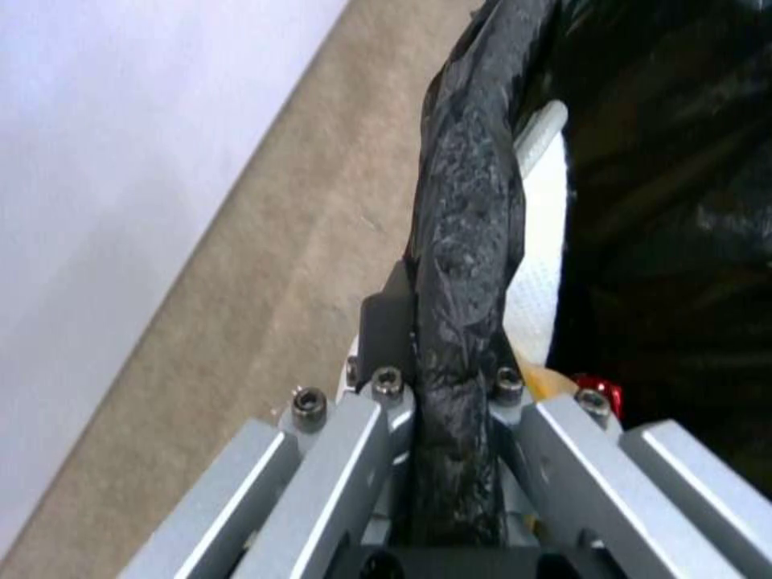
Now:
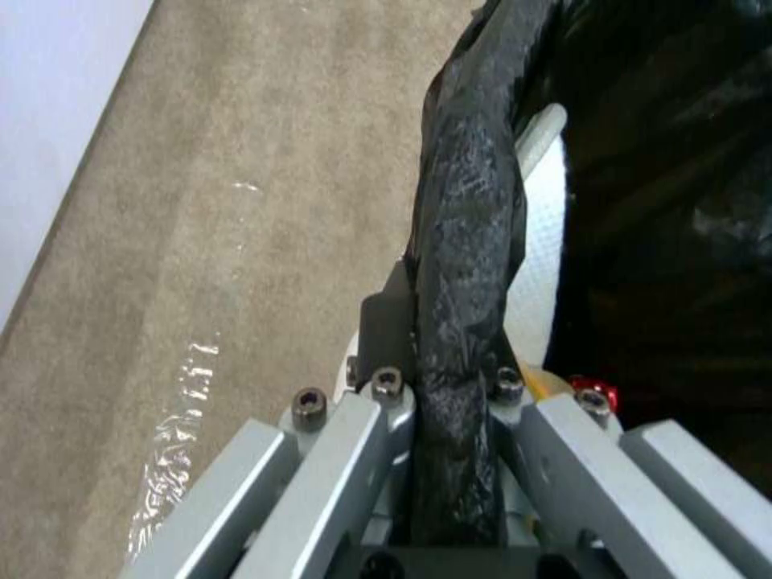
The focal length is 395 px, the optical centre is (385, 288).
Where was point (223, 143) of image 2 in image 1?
[355, 183]
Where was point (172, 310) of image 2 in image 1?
[296, 315]
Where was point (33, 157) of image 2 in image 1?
[218, 158]
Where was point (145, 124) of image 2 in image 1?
[294, 150]
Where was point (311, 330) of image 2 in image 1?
hidden
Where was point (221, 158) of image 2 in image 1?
[352, 195]
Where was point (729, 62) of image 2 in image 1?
moved
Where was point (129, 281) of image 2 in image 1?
[265, 279]
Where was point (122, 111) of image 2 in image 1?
[278, 135]
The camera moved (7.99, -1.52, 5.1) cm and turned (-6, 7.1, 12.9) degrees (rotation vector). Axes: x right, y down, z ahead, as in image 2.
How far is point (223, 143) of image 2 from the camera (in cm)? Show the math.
Same point in image 1: (355, 183)
Lens distortion: small, but non-square pixels can throw off triangulation
Depth ~ 61.8 cm
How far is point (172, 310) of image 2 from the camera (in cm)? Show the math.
Same point in image 1: (296, 315)
Lens distortion: small
With the camera's turn undone = (296, 315) rotated by (6, -7.1, -12.9) degrees = (248, 300)
Disparity in x = 248 - 172 = 76 px
Pixels from centre = 248 - 385 = -137 px
Depth = (focal length * move right - pixels from centre * move ahead) / disparity = (395 * 7.99 - (-137) * 5.1) / 76 = (3156.05 - (-698.7)) / 76 = 3854.75 / 76 = 50.7 cm
